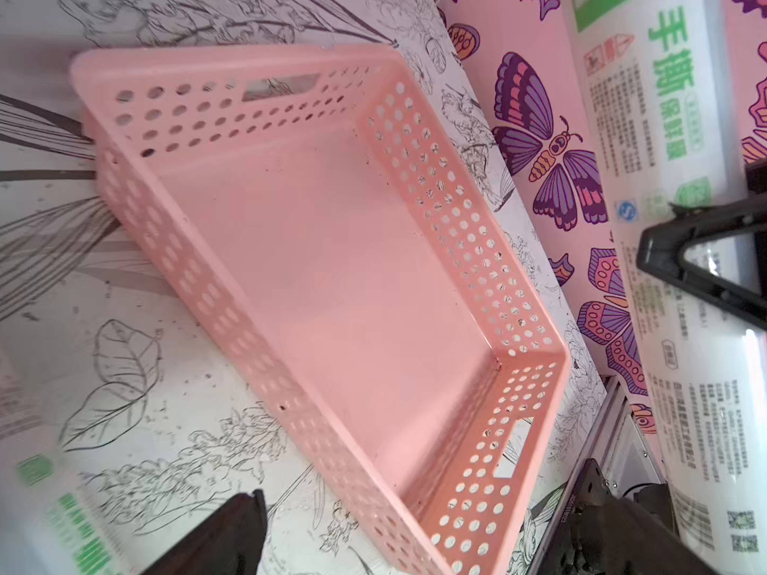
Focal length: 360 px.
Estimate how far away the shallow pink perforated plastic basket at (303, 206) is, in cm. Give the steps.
Actual span ≈ 24.7 cm
Opposite edges: (238, 369), (474, 183)
Apparent span = √((474 - 238)² + (369 - 183)²) = 300 px
Distance from the camera = focal length · actual span / apparent span = 360 · 24.7 / 300 = 29.6 cm
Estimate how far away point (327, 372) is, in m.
0.275
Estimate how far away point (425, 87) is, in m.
0.492
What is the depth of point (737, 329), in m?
0.138
